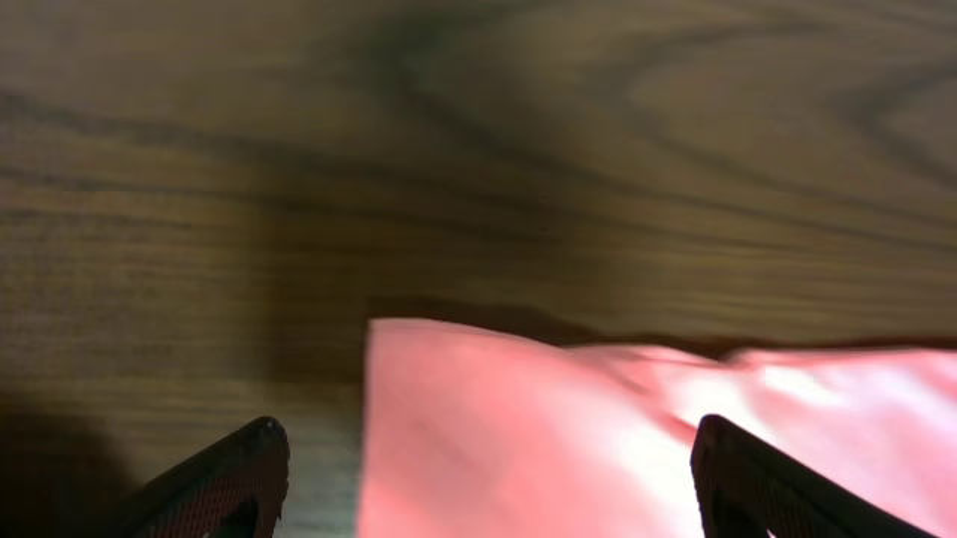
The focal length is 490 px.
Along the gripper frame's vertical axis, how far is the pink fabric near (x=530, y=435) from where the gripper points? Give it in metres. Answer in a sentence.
The gripper should go 0.052 meters down.
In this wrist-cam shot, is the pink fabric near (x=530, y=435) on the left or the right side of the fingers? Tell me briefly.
Right, judging by the image.
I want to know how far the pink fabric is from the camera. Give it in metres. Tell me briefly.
Maybe 0.166 meters.
